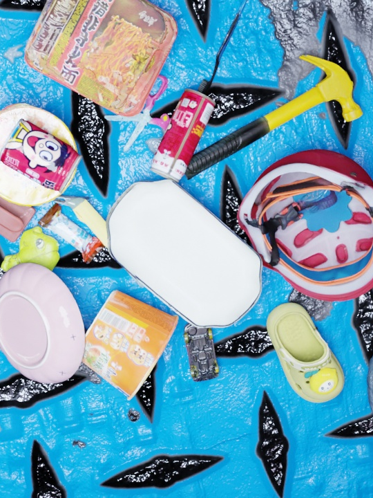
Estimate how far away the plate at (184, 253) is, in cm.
98.7
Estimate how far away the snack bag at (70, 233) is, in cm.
100.4
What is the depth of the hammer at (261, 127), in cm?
99.9
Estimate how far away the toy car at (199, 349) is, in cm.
105.9
